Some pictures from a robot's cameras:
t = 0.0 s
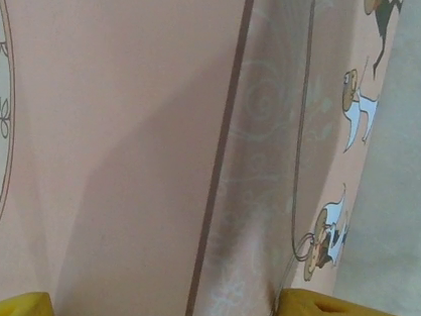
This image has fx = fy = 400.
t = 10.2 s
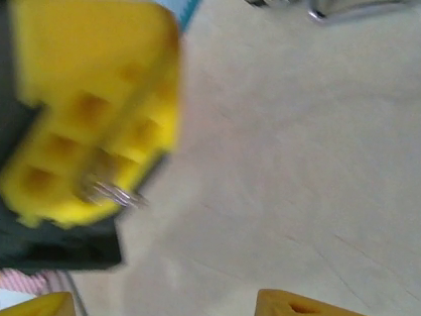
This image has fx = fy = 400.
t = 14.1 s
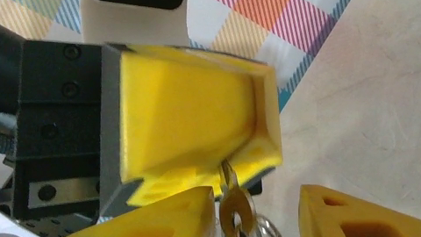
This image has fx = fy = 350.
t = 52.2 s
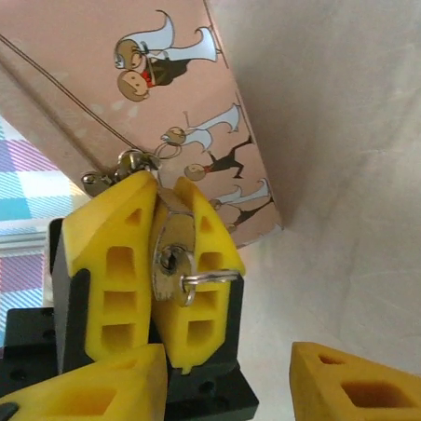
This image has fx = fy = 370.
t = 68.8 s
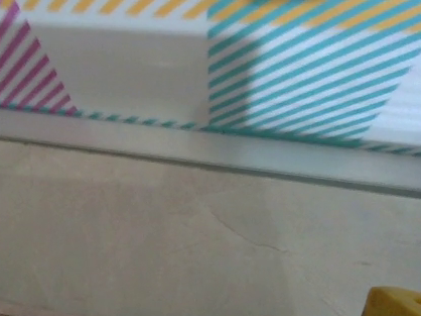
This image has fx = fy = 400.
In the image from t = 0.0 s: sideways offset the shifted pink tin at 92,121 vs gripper Roughly 0.6 in left.
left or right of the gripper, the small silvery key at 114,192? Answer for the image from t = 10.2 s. Pretty sure it's left.
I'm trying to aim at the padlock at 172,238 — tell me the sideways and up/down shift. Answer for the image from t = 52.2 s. About 0.6 in left and 0.8 in up.
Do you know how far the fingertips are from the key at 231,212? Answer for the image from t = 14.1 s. Roughly 0.3 in.
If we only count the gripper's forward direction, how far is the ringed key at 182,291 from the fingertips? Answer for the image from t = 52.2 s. Looks like 0.9 in.
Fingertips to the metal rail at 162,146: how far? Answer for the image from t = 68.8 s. 5.9 in from the fingertips.
